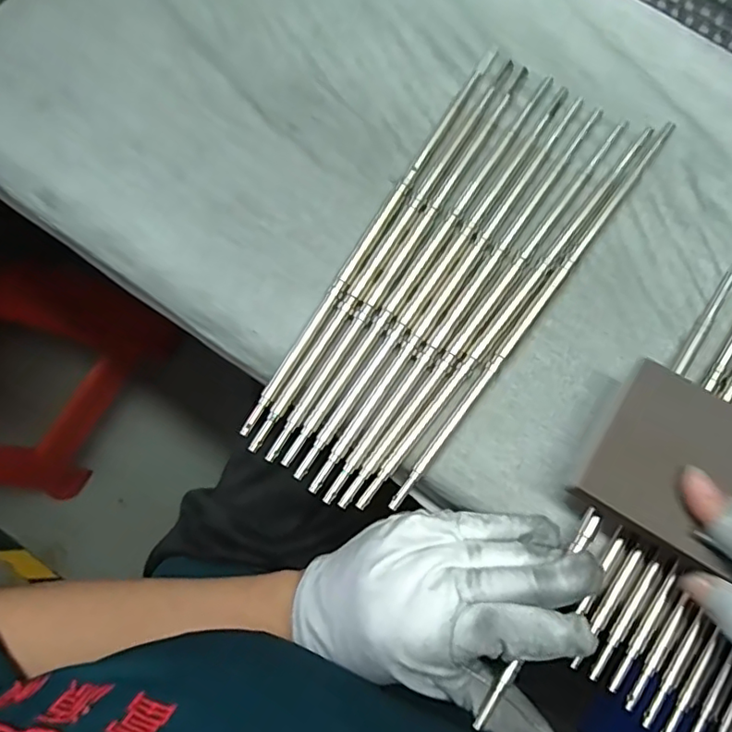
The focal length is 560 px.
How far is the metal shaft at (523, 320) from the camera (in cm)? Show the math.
Edge pixels: (670, 122), (391, 506)
Actual span ~ 25.2 cm
Apparent span = sqrt((670 - 391)**2 + (506 - 122)**2) = 475 px
Distance = focal length * actual span / apparent span = 560 * 25.2 / 475 = 29.7 cm
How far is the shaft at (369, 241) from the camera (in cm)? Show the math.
Edge pixels: (494, 50), (244, 435)
Actual span ~ 25.1 cm
Apparent span = sqrt((494 - 244)**2 + (435 - 50)**2) = 459 px
Distance = focal length * actual span / apparent span = 560 * 25.1 / 459 = 30.6 cm
